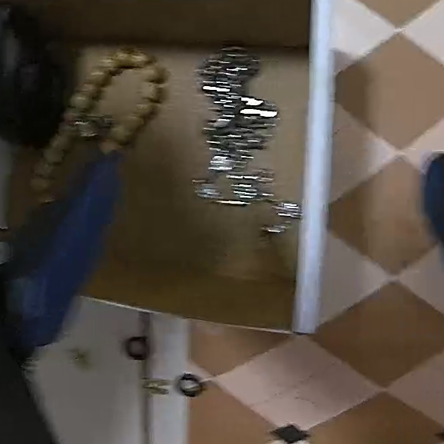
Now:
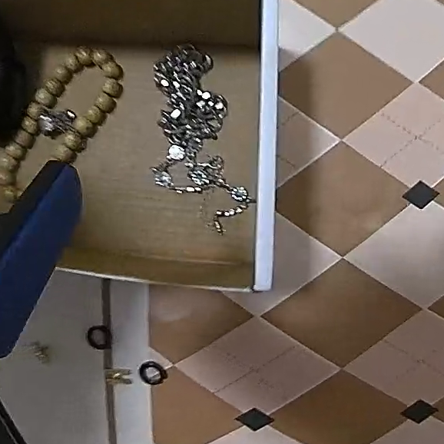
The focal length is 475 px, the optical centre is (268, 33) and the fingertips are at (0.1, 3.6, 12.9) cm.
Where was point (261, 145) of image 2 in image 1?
[311, 159]
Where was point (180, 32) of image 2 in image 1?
[226, 34]
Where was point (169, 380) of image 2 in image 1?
[207, 393]
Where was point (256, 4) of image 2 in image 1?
[305, 9]
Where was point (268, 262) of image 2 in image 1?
[314, 282]
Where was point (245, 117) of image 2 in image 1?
[296, 124]
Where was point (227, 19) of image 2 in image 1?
[276, 22]
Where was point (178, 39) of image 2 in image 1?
[223, 40]
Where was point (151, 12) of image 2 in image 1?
[194, 14]
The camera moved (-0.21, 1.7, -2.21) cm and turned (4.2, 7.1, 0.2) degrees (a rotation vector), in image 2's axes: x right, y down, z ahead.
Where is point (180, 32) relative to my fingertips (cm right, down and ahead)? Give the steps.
Match in image 1: (226, 34)
Lens distortion: small
Corrected for the turn = (226, 34) rotated by (-4.2, -7.1, -0.2) degrees = (166, 70)
Parallax in y = 70 − 32 = 38 px
Pixels from centre = 70 − 33 = 37 px
Depth = (focal length × move down − pixels from centre × move ahead) ÷ parallax = (475 × 1.7 − 37 × (-2.21)) ÷ 38 = (807.5 − (-81.77)) ÷ 38 = 889.27 ÷ 38 = 23.4 cm
Right of the camera = (x − centre x) × depth ÷ focal length = (180 − 268) × 23.4 ÷ 475 = -4.3 cm
Down from the camera = (y − centre y) × depth ÷ focal length = (32 − 33) × 23.4 ÷ 475 = 0.0 cm
Offset = (right, down, depth) − fingertips = (-4.3, 0.0, 23.4) − (0.1, 3.6, 12.9) = (-4.4, -3.6, 10.5) cm
Between the fingers? no
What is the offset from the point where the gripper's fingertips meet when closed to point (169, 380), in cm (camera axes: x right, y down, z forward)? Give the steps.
Match in image 1: (207, 393)
Lens distortion: too large to triangulate
Estimated depth ≈ 18.8 cm
Right of the camera ≈ -5.0 cm
Down from the camera ≈ 17.5 cm
Offset = (right, down, depth) − fingertips = (-5.0, 17.5, 18.8) − (0.1, 3.6, 12.9) = (-5.1, 13.9, 5.9) cm
Between the fingers? no
